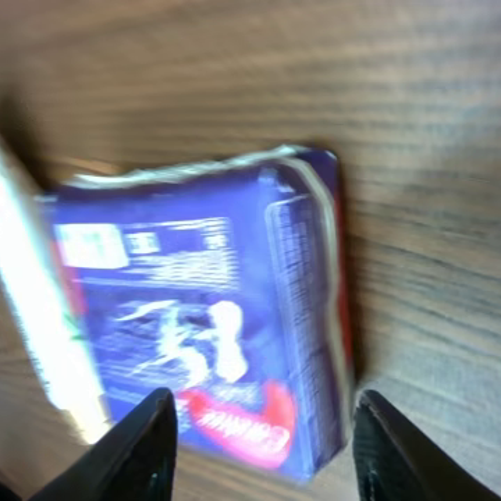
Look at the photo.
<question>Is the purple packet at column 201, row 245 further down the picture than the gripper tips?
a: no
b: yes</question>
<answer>a</answer>
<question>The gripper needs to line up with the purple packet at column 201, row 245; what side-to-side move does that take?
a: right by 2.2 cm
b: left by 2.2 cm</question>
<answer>b</answer>
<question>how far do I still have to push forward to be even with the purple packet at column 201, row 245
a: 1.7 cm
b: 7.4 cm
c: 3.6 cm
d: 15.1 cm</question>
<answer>b</answer>
